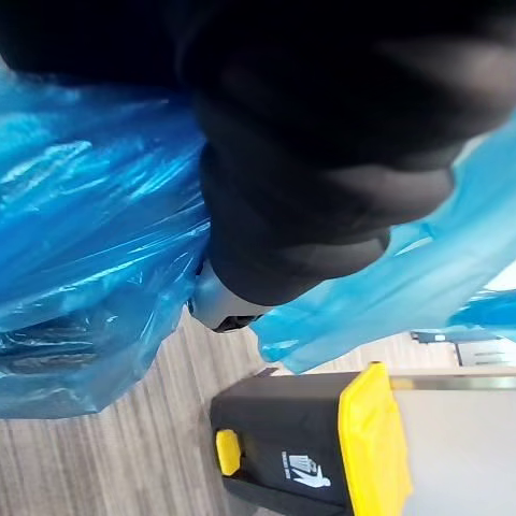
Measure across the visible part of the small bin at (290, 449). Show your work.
True span ≈ 51.1 cm
Opposite edges: (218, 458), (404, 437)
Span in pixels = √((404 − 218)² + (458 − 437)²) = 187 px
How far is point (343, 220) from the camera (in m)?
0.063
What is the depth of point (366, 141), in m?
0.050
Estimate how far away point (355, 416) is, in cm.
71.0
